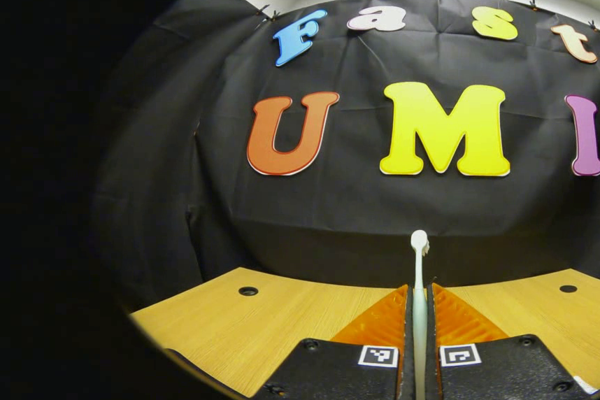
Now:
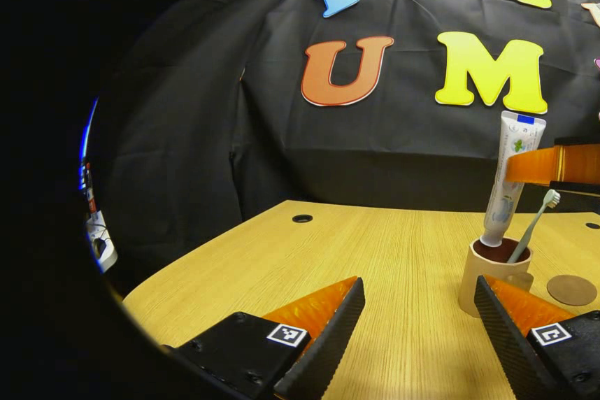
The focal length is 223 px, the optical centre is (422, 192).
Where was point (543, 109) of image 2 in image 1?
[505, 170]
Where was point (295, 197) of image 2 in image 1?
[248, 265]
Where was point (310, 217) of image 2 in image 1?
[255, 290]
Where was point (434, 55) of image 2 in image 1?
[380, 113]
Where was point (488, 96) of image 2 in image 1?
[440, 161]
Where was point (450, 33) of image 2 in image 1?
[399, 85]
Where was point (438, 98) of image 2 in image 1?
[383, 167]
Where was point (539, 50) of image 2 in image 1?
[500, 95]
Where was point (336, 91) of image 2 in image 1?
[279, 158]
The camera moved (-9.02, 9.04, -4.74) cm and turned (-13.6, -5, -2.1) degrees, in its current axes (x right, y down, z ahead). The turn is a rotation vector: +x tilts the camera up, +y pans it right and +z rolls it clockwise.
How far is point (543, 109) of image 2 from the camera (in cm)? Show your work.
Match in image 1: (505, 170)
Lens distortion: too large to triangulate
Depth by eye ≈ 56.5 cm
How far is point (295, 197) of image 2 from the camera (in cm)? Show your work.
Match in image 1: (248, 265)
Lens distortion: too large to triangulate
Depth by eye ≈ 64.2 cm
